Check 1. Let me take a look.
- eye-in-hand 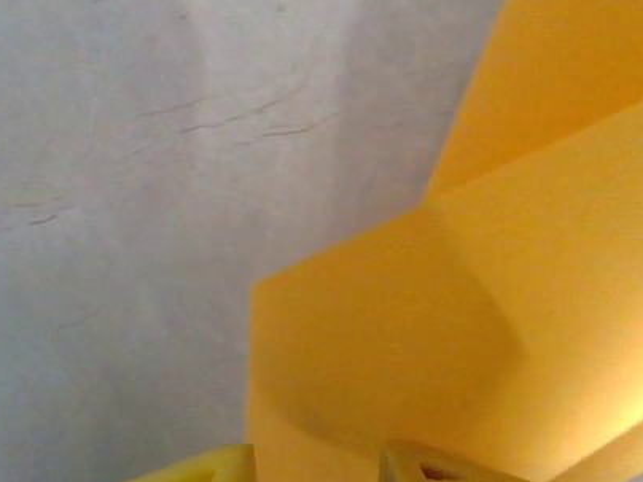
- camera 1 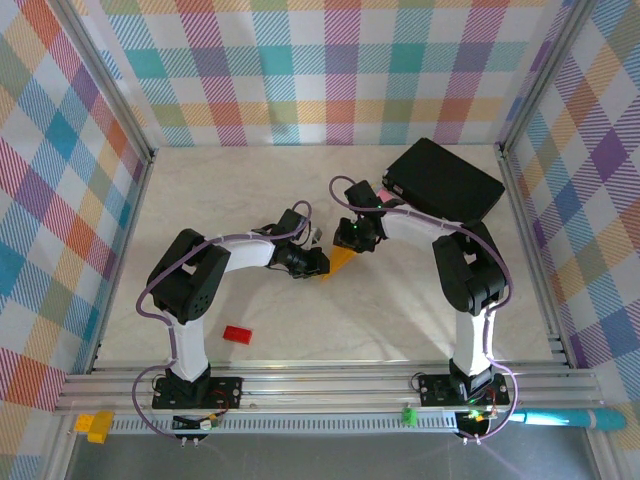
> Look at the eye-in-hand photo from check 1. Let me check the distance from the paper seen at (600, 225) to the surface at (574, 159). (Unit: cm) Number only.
0.8
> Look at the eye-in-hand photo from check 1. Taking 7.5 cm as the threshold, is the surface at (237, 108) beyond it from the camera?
yes
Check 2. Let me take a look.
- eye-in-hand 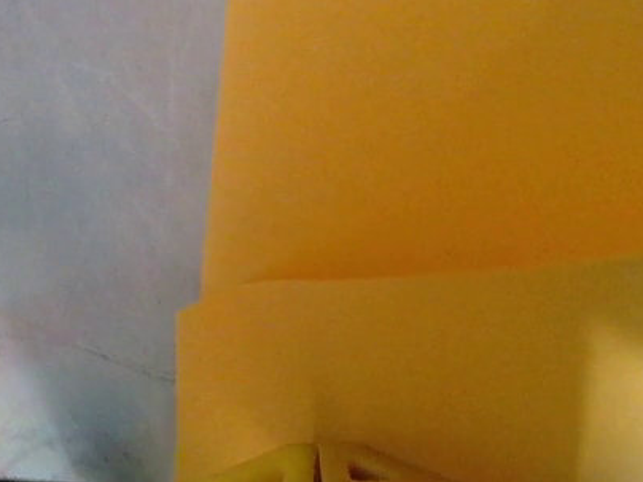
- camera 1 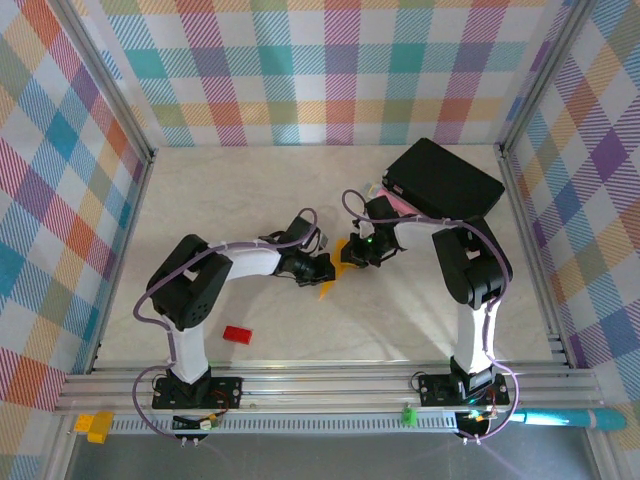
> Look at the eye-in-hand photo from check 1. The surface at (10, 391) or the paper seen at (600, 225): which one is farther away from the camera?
surface at (10, 391)
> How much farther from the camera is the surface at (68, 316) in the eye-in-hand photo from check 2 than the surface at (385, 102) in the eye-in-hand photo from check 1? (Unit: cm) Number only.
3.5
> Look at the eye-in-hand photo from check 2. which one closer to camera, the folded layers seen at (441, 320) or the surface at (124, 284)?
folded layers seen at (441, 320)
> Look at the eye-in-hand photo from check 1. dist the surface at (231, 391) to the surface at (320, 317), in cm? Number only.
6.4
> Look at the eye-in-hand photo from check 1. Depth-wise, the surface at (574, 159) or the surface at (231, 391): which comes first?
surface at (574, 159)
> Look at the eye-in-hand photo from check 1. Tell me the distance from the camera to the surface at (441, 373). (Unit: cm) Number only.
8.0
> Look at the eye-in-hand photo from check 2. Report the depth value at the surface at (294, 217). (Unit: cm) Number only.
8.0
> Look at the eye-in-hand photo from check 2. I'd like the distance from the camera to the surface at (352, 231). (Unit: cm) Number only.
7.4
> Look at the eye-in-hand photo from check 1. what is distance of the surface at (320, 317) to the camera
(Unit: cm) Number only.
8.3
